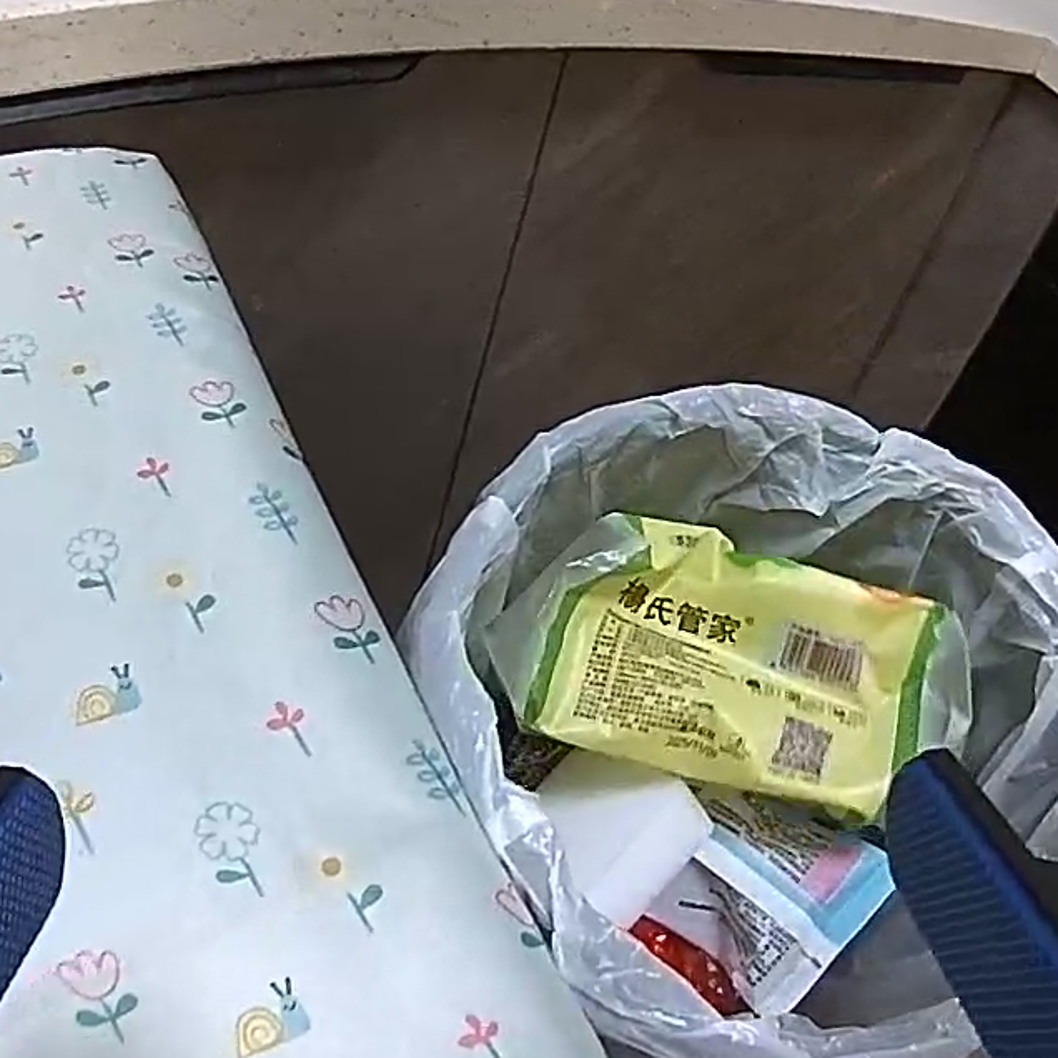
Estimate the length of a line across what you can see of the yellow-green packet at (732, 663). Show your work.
True span ≈ 8.5 cm
Edges: (698, 781), (764, 558)
Span in the image = sqrt((764 - 698)^2 + (781 - 558)^2) = 233 px
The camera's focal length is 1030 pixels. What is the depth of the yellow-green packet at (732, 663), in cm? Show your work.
Distance from the camera = focal length * true span / span in the image = 1030 * 8.5 / 233 = 37.6 cm
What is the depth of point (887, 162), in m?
0.803
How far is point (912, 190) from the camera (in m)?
0.854
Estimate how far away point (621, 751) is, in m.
0.354
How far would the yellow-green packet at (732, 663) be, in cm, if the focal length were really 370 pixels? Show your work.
Distance from the camera = focal length * true span / span in the image = 370 * 8.5 / 233 = 13.5 cm
